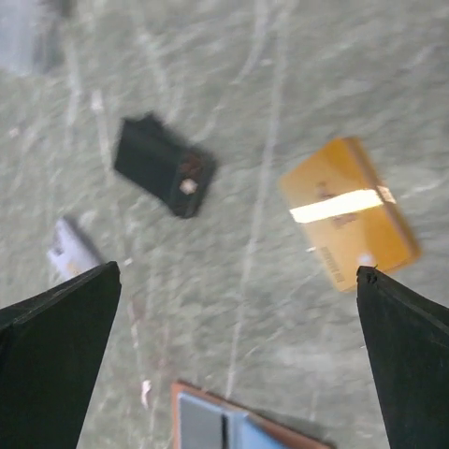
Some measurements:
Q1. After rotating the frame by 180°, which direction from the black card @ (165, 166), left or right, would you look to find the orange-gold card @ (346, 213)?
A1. Left

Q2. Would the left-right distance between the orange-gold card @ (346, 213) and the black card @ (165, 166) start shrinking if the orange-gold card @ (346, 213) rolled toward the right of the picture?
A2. No

